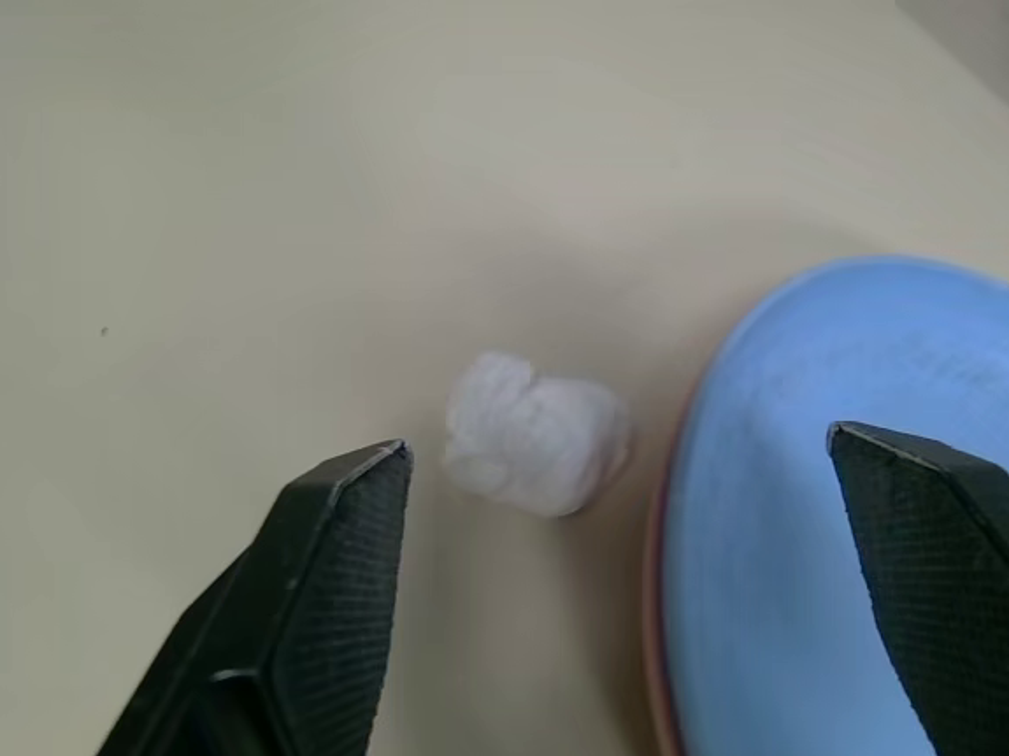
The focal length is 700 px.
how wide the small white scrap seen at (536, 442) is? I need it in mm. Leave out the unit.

28

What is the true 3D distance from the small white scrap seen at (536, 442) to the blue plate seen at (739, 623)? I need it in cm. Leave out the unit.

5.2

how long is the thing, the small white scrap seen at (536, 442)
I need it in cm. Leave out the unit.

4.0

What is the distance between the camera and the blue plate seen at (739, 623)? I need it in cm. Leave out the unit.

13.0

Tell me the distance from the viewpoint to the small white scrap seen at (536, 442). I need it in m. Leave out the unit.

0.140

